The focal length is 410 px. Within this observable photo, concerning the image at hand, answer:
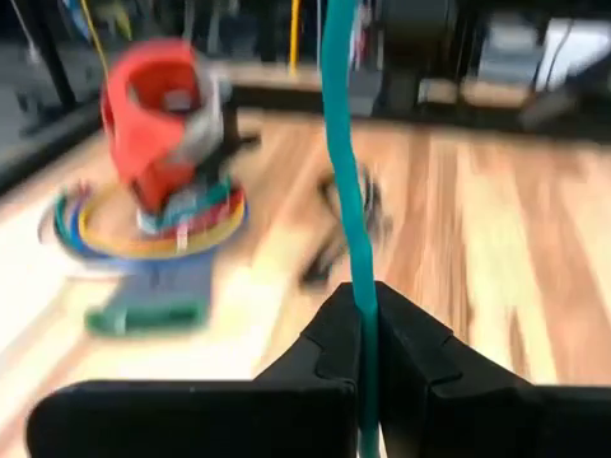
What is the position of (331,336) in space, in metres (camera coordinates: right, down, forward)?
(0.005, 0.019, 0.073)

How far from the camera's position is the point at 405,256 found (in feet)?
1.103

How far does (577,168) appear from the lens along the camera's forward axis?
1.452 ft

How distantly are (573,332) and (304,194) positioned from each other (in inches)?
9.97

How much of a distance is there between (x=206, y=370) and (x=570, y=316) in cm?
25.1

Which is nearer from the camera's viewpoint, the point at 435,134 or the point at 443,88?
the point at 435,134

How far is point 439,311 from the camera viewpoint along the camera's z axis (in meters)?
0.290

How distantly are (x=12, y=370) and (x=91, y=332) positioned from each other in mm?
48

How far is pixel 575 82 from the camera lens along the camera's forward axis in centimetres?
44.6

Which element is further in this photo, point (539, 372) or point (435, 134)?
point (435, 134)

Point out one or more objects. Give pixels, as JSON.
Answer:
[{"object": "green cord", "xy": [345, 191]}]

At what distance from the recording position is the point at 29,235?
1.217 ft

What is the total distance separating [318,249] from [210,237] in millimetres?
87

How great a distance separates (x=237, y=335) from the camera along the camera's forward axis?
0.279 metres

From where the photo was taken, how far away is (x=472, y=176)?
17.03 inches

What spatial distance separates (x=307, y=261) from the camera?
33.5cm

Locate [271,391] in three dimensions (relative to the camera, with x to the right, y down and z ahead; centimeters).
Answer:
(-0.3, 1.3, 3.4)

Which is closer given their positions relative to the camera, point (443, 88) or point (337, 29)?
point (337, 29)
